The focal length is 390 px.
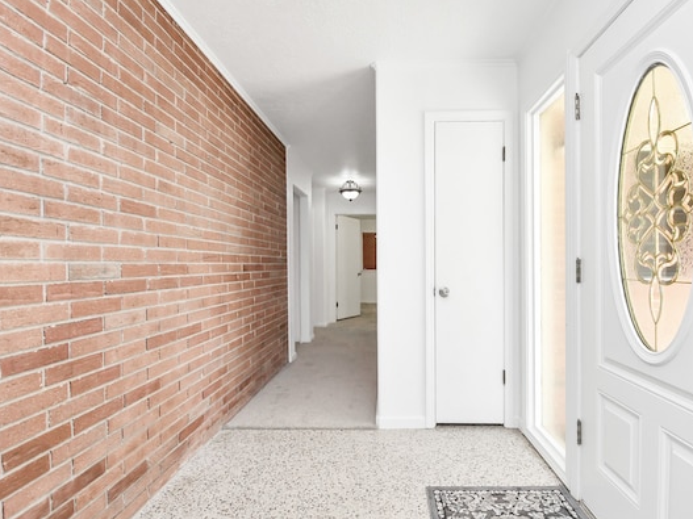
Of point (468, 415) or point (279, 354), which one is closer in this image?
point (468, 415)

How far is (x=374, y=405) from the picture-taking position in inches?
122

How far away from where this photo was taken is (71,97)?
1504mm

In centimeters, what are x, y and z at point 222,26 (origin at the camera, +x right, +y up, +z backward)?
(-71, 136, -230)

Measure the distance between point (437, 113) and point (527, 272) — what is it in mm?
1222

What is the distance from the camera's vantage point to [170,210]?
2.14 metres

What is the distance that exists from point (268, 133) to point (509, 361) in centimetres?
304

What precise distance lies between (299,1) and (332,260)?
5.51m

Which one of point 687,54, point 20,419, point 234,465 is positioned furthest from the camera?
point 234,465

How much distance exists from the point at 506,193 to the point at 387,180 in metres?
0.81

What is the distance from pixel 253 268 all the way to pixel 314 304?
12.0 feet

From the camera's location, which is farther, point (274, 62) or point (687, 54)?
point (274, 62)

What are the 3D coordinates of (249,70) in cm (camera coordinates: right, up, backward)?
(-69, 137, -284)

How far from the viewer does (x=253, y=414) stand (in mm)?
2989

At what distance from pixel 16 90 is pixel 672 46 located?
2.06 meters

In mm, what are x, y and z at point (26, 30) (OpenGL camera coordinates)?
(-1022, 738, -1320)

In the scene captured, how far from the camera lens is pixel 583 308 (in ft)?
5.53

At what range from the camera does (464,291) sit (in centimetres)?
259

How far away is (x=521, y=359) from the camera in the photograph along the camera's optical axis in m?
2.49

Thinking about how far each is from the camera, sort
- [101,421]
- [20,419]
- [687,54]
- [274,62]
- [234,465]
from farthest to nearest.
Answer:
1. [274,62]
2. [234,465]
3. [101,421]
4. [20,419]
5. [687,54]

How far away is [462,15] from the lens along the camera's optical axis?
6.85ft

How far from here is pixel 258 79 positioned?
2981mm

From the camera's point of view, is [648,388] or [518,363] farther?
[518,363]
